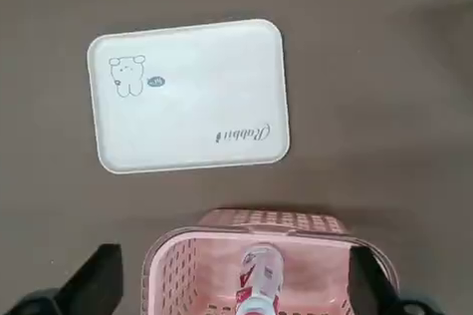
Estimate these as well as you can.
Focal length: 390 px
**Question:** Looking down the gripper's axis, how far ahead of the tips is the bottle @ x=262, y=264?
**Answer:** 14.0 inches

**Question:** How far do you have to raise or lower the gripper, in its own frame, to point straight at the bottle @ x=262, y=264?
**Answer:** down 7.4 inches

